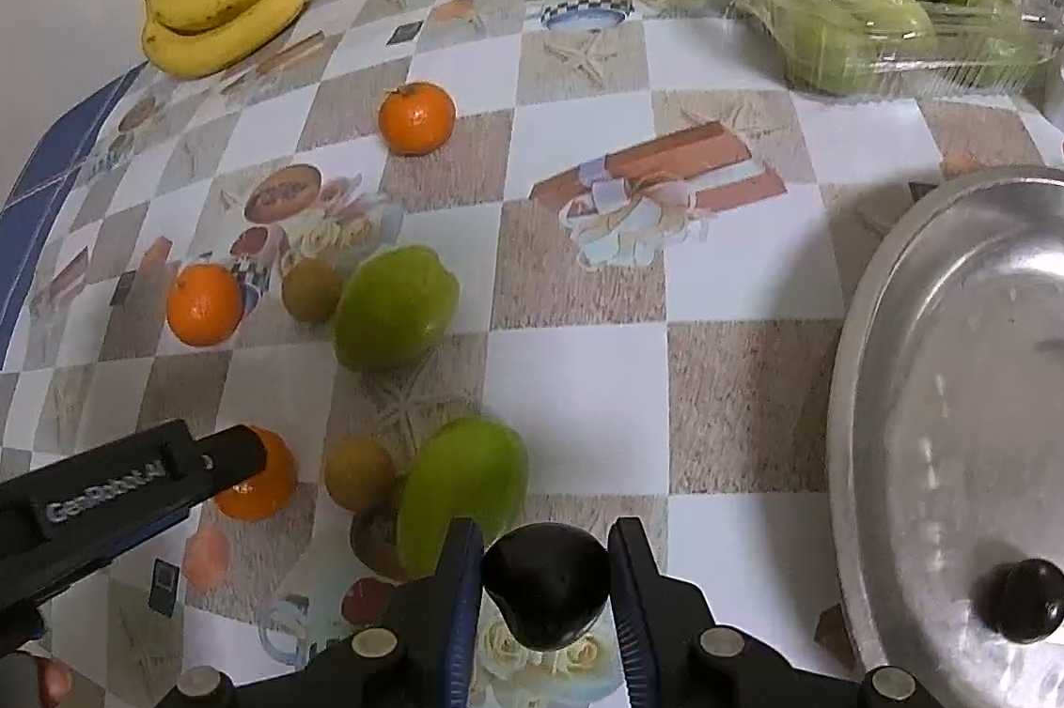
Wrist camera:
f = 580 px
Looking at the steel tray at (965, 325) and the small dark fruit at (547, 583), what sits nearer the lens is the small dark fruit.
